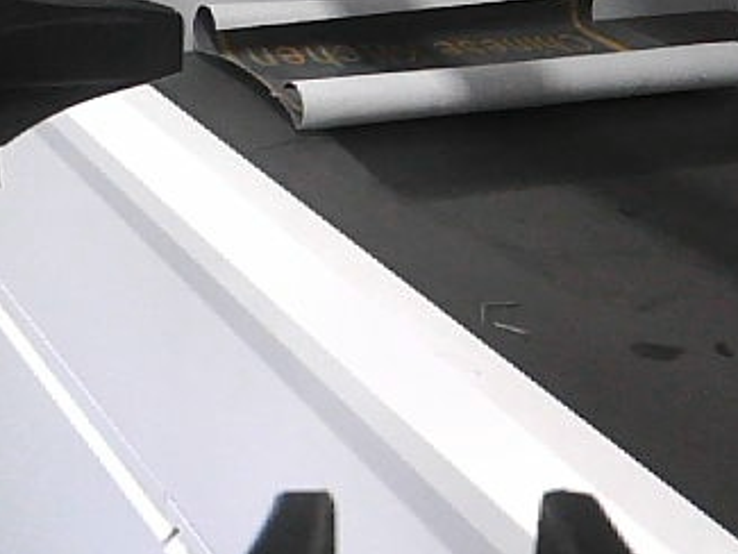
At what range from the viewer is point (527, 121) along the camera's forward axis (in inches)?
32.34

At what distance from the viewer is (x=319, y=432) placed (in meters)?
0.547

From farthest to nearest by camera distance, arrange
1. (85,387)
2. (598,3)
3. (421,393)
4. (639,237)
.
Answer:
1. (598,3)
2. (85,387)
3. (639,237)
4. (421,393)

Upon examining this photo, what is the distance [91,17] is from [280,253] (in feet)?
0.729

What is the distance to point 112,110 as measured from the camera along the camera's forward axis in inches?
28.57

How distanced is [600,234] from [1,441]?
603mm

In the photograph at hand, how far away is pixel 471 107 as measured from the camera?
2.627ft

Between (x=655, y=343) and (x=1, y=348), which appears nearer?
(x=655, y=343)

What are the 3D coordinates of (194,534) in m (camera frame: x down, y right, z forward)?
(0.164, -0.110, 0.718)

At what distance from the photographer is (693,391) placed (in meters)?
0.520

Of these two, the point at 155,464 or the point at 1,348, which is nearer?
the point at 155,464

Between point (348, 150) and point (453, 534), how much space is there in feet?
1.095

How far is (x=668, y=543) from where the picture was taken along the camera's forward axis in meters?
0.402

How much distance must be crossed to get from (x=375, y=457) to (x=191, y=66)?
43.3 centimetres

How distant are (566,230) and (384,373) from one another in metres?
0.215

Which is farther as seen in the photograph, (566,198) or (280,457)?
(566,198)

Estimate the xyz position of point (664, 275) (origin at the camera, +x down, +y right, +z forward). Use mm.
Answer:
(-1, 167, 623)

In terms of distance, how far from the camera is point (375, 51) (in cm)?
91.3

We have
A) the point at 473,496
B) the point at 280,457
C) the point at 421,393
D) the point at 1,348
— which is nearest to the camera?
the point at 473,496

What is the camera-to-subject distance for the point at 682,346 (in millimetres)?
555

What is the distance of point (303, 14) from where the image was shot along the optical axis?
888mm

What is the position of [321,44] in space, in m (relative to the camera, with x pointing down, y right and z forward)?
(-0.186, -0.037, 0.904)

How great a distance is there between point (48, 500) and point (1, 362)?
0.409 feet
